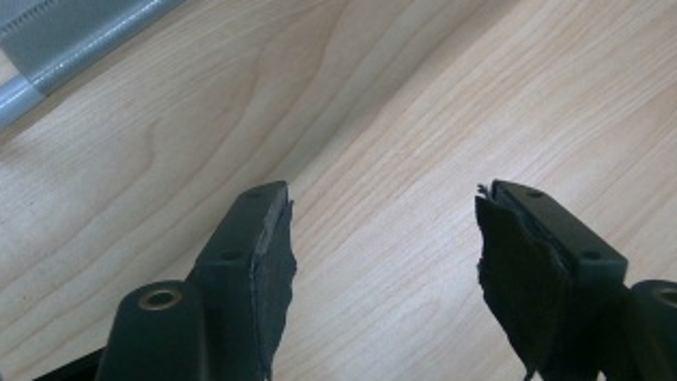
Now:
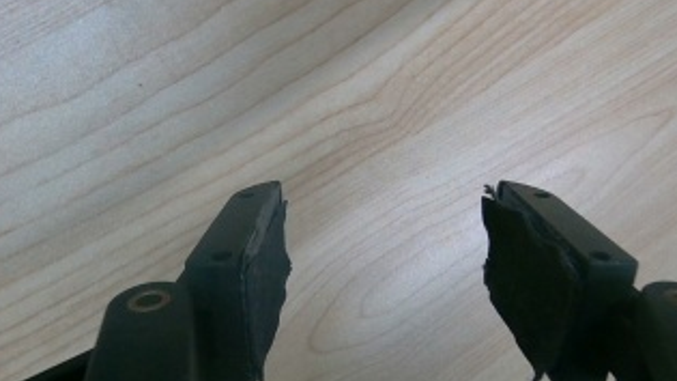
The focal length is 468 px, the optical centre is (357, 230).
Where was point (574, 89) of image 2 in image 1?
[420, 232]
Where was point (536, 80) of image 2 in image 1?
[383, 231]
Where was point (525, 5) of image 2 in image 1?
[364, 169]
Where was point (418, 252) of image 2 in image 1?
out of view
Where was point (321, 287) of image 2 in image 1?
out of view
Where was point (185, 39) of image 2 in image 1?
[62, 252]
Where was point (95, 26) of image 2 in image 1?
out of view
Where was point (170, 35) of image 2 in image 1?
[48, 250]
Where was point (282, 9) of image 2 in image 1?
[145, 212]
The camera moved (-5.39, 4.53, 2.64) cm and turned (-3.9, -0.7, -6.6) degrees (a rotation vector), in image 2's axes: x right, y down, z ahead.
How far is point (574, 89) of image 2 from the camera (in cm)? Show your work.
In image 1: (420, 232)
Lens distortion: small
With the camera's turn undone = (420, 232) rotated by (3.9, 0.7, 6.6) degrees = (427, 208)
Shift in x = 427 - 574 = -147 px
Pixels from centre = 427 - 357 = 70 px
Depth = (focal length · move right - pixels from centre · move ahead) / shift = (468 · (-5.39) - 70 · 2.64) / (-147) = (-2522.52 - 184.8) / (-147) = -2707.32 / (-147) = 18.4 cm
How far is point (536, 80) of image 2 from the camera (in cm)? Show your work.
In image 1: (383, 231)
Lens distortion: small
With the camera's turn undone = (383, 231) rotated by (3.9, 0.7, 6.6) degrees = (390, 202)
Shift in x = 390 - 536 = -146 px
Pixels from centre = 390 - 357 = 33 px
Depth = (focal length · move right - pixels from centre · move ahead) / shift = (468 · (-5.39) - 33 · 2.64) / (-146) = (-2522.52 - 87.12) / (-146) = -2609.64 / (-146) = 17.9 cm
